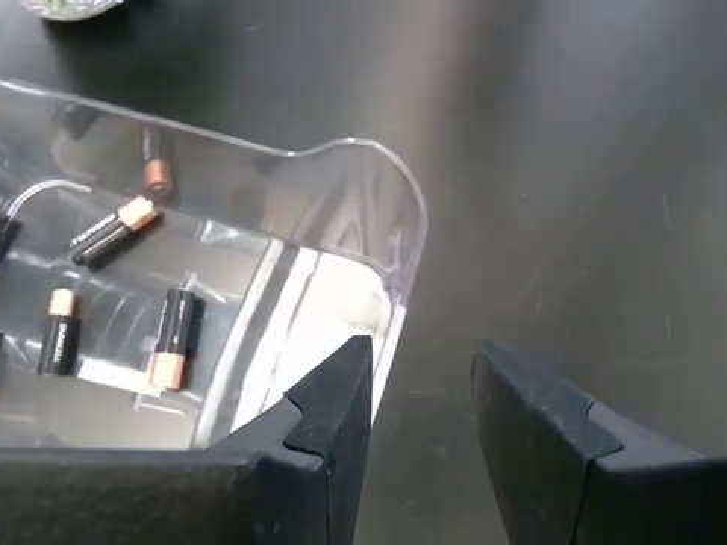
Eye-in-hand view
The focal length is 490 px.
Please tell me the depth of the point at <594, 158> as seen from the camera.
26.5 cm
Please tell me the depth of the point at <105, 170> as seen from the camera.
28.8 cm
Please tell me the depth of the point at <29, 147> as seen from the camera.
29.7 cm
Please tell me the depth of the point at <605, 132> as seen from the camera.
26.9 cm
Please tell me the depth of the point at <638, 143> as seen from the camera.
26.5 cm
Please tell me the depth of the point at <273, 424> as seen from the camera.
6.6 cm
